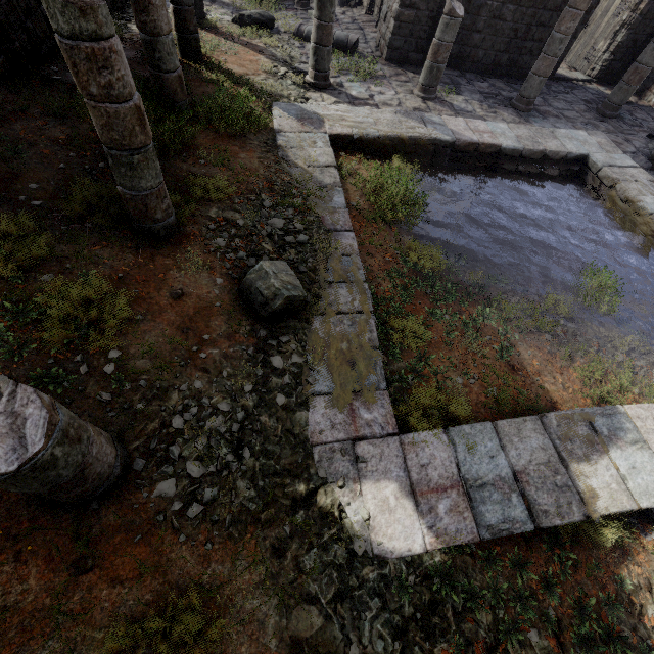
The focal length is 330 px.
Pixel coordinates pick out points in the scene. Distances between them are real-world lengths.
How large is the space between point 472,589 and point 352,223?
582 cm

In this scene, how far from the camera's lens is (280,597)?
9.96ft

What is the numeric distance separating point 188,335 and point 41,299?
1530 mm

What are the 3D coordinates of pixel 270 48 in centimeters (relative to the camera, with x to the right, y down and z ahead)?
(-184, -901, 1059)

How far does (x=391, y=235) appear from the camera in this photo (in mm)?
6719

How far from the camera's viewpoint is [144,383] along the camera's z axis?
3.70 m

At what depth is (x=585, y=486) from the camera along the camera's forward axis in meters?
3.98

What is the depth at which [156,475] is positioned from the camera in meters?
3.27

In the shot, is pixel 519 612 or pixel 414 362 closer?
pixel 519 612

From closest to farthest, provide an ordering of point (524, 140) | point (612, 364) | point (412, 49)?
point (612, 364)
point (524, 140)
point (412, 49)

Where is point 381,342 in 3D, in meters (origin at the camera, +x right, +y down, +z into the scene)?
(0.85, 0.25, 5.06)

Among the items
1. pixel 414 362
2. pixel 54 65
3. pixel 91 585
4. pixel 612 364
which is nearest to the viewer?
pixel 91 585

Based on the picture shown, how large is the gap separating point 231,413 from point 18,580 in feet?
6.76

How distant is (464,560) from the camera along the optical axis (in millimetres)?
3568

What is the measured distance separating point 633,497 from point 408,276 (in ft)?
14.1

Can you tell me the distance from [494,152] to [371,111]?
137 inches

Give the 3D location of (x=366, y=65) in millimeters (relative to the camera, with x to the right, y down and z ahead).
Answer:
(1340, -8895, 11141)

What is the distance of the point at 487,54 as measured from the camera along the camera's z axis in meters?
12.1

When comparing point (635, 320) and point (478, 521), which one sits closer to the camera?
point (478, 521)

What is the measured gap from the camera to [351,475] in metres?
3.82

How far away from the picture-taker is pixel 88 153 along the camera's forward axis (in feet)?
16.7

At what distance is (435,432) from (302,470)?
174 cm

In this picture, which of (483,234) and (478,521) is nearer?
(478,521)
